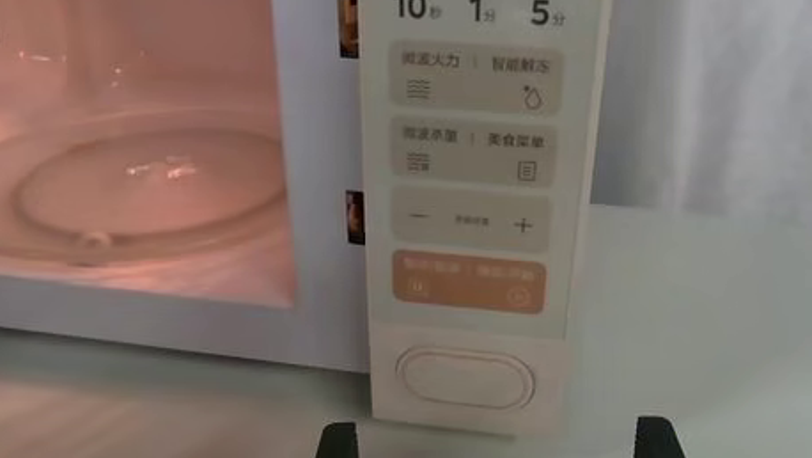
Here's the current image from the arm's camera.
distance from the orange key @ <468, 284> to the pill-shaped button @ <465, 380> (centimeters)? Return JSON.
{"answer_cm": 4.6}

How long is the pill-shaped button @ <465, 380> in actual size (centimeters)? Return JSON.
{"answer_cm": 5.8}

